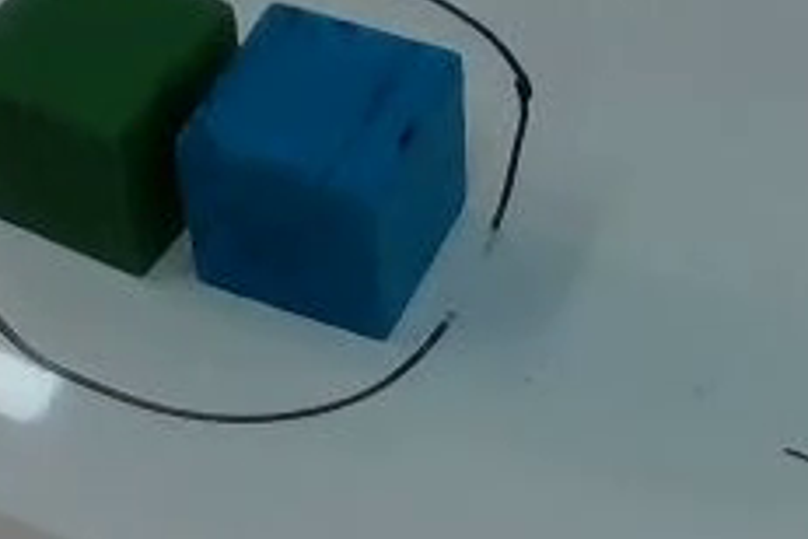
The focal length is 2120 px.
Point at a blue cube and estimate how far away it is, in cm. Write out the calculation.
Location: (323, 155)
Edges: (279, 304), (366, 31)
Size in the image = √((366 - 279)² + (304 - 31)²) = 287 px
True size ≈ 6.5 cm
Depth = focal length × true size / size in the image = 2120 × 6.5 / 287 = 48.0 cm
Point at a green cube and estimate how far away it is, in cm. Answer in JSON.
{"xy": [75, 85], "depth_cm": 47.7}
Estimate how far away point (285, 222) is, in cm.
46.9
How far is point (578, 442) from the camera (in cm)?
47.3
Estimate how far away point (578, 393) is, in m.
0.482
